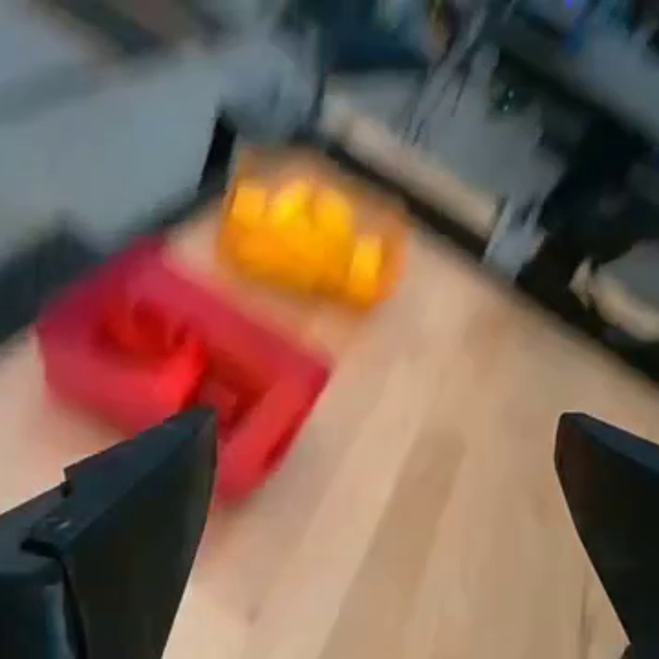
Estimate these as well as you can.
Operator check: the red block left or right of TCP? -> Left.
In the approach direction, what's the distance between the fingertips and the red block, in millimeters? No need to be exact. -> About 327 mm.
